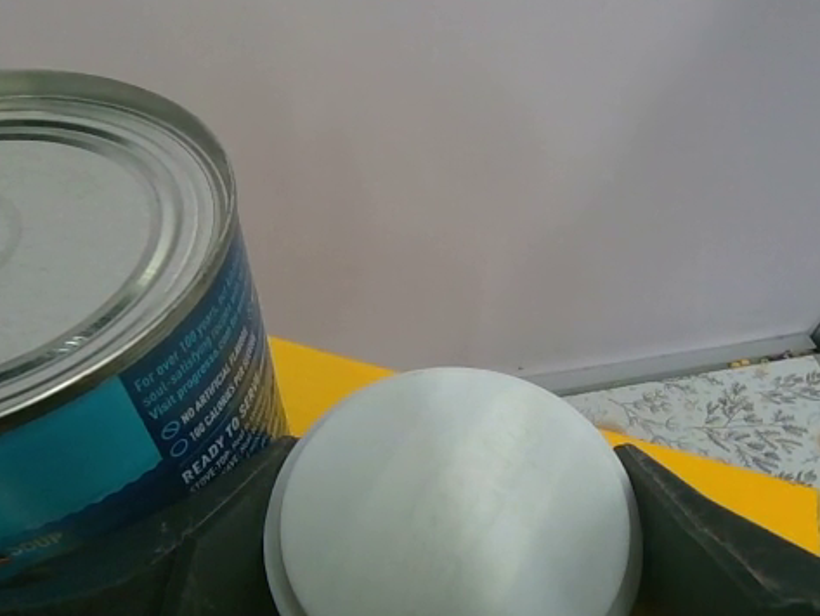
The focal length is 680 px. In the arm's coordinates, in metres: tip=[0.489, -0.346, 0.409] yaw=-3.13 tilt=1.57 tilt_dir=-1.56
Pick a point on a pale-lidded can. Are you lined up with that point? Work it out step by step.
Pale-lidded can: pixel (91, 372)
Spot straight below the gripper: (449, 456)
Offset right in the image ~ -0.051 m
Offset up in the image ~ -0.024 m (measured parallel to the ground, though from here the point appears above the landing spot)
Image right, in the arm's axes = (cos(yaw), sin(yaw)) = (cos(-3.13), sin(-3.13)) = (-1.000, -0.012)
Image up, in the arm's axes = (-sin(yaw), cos(yaw)) = (0.012, -1.000)
Move = offset right * image right + offset up * image up = -0.051 * (-1.000, -0.012) + (-0.024) * (0.012, -1.000) = (0.051, 0.025) m
New position = tip + move = (0.489, -0.346) + (0.051, 0.025) = (0.540, -0.321) m
Length of the move = sqrt(0.051**2 + 0.025**2) = 0.057 m
Lined up (within 0.02 m)? 0.057 >= 0.02, so no
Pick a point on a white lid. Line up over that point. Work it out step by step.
White lid: pixel (453, 537)
Spot straight below the gripper: (449, 456)
Offset right in the image ~ -0.001 m
Offset up in the image ~ -0.032 m
Image right, in the arm's axes = (cos(yaw), sin(yaw)) = (cos(-3.13), sin(-3.13)) = (-1.000, -0.012)
Image up, in the arm's axes = (-sin(yaw), cos(yaw)) = (0.012, -1.000)
Move = offset right * image right + offset up * image up = -0.001 * (-1.000, -0.012) + (-0.032) * (0.012, -1.000) = (0.001, 0.032) m
New position = tip + move = (0.489, -0.346) + (0.001, 0.032) = (0.490, -0.314) m
Length of the move = sqrt(0.001**2 + 0.032**2) = 0.032 m
Already lined up (within 0.02 m)? 0.032 >= 0.02, so no
